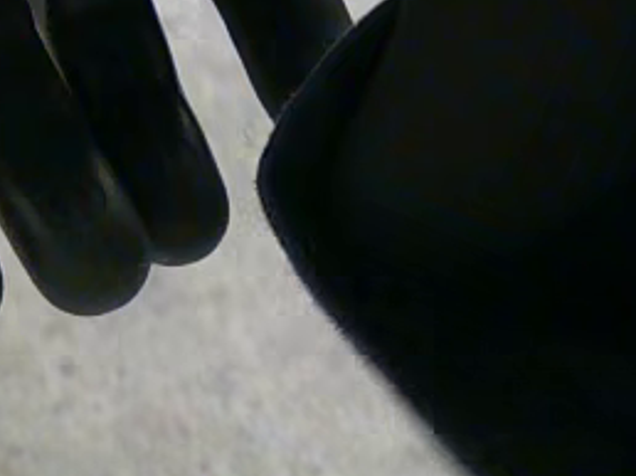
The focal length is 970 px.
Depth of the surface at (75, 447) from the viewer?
0.647 metres.
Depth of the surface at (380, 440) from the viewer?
0.772 metres.
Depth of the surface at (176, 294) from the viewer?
0.726 metres.
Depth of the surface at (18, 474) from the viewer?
0.621 metres.
